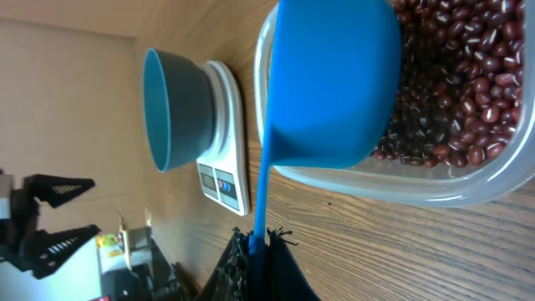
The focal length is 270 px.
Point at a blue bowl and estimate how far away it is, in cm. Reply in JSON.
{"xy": [177, 90], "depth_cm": 31.1}
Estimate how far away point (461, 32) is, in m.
0.121
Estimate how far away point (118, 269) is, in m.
3.583
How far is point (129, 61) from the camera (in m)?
1.081
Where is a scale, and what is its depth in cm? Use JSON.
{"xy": [221, 161], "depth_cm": 39.7}
